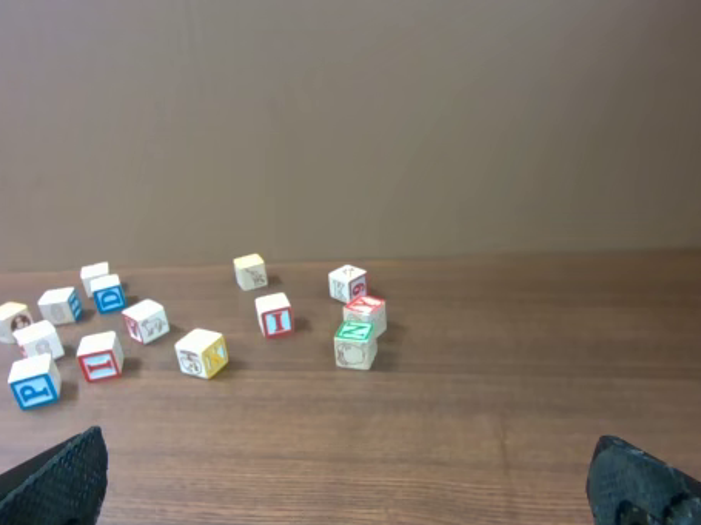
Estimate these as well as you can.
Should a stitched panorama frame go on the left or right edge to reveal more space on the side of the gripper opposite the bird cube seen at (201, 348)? right
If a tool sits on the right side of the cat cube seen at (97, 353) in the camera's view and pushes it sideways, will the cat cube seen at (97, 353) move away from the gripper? yes
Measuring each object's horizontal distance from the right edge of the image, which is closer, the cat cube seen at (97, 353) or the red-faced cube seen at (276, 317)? the red-faced cube
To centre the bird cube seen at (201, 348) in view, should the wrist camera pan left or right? left
